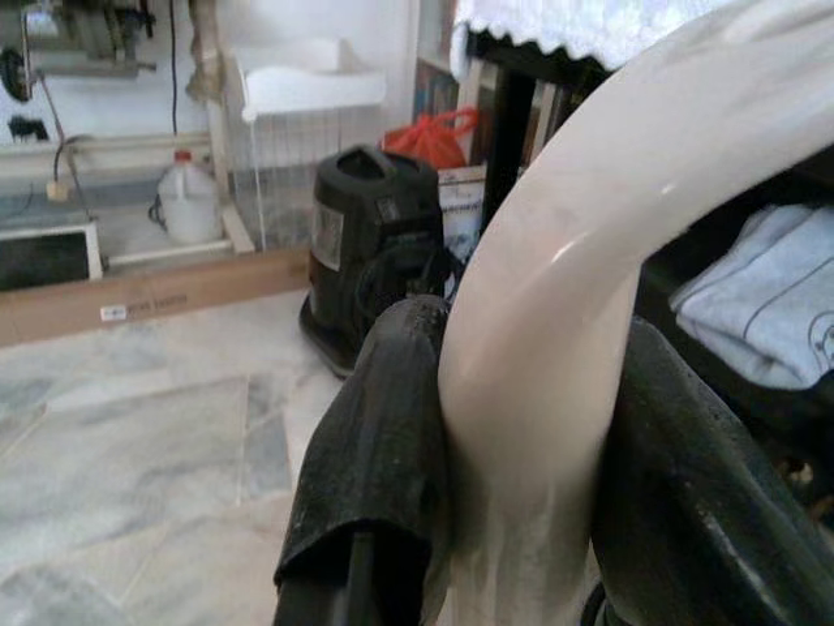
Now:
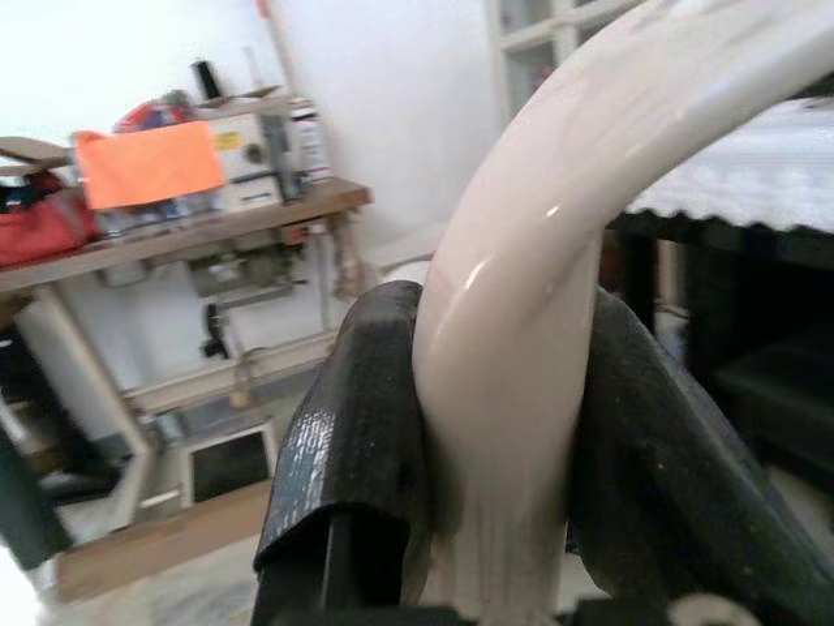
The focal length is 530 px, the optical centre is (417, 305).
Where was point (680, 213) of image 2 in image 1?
[567, 53]
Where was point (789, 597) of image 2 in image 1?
on the gripper
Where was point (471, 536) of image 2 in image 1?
moved
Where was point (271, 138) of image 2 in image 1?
out of view
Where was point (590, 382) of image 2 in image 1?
on the gripper
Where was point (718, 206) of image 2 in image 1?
[603, 49]
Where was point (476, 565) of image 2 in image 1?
moved
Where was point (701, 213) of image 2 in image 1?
[586, 55]
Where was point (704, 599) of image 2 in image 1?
out of view
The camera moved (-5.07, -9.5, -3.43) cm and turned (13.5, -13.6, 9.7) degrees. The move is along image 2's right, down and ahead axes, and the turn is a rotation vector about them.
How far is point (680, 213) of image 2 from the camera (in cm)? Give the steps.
Match in image 1: (567, 53)
Lens distortion: small
Without the rotation = (567, 53) rotated by (-13.5, 13.6, -9.7) degrees = (658, 147)
Disparity in y = 147 - 213 = -66 px
Pixels from centre = 147 - 305 = -158 px
Depth = (focal length * move down - pixels from centre * move ahead) / disparity = (530 * (-9.5) - (-158) * (-3.43)) / (-66) = (-5035 - 541.94) / (-66) = -5576.94 / (-66) = 84.5 cm
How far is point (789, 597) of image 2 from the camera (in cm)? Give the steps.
Match in image 1: it moves with the camera, so can't triangulate
Estimated depth ~ 6.6 cm
